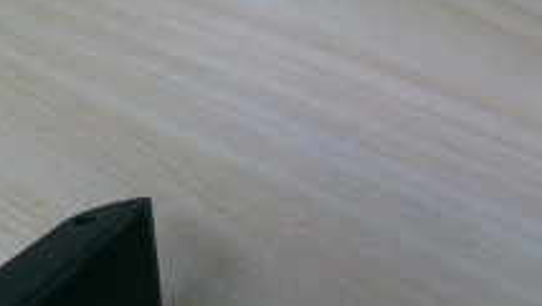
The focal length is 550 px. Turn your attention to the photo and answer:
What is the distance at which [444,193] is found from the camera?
10.5cm

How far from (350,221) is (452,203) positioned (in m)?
0.020

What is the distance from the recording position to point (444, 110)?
11.4 centimetres

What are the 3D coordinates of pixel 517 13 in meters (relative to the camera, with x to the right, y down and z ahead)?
(0.058, -0.033, 0.123)

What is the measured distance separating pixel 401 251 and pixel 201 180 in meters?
0.043

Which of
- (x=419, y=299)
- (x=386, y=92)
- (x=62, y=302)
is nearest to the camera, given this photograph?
(x=62, y=302)

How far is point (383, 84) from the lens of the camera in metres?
0.119

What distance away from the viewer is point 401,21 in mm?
127

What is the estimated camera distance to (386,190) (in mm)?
108

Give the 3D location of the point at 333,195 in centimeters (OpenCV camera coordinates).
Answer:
(1.3, 0.9, 10.9)

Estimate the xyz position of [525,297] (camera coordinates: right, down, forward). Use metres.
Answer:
(0.046, 0.026, 0.093)

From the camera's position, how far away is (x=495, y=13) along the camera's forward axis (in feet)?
0.407

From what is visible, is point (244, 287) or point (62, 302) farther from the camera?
point (244, 287)

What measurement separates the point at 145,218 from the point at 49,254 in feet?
0.050

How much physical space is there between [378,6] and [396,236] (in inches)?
2.28

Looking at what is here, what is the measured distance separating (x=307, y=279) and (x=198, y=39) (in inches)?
2.48

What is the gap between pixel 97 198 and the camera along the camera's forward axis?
4.63 inches

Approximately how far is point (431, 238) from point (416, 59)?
0.139 ft

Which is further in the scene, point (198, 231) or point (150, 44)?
point (150, 44)

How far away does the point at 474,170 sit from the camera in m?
0.106

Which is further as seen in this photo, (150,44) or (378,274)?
(150,44)

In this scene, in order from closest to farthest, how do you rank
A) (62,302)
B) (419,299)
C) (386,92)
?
(62,302) → (419,299) → (386,92)

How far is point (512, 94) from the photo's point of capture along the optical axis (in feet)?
0.371
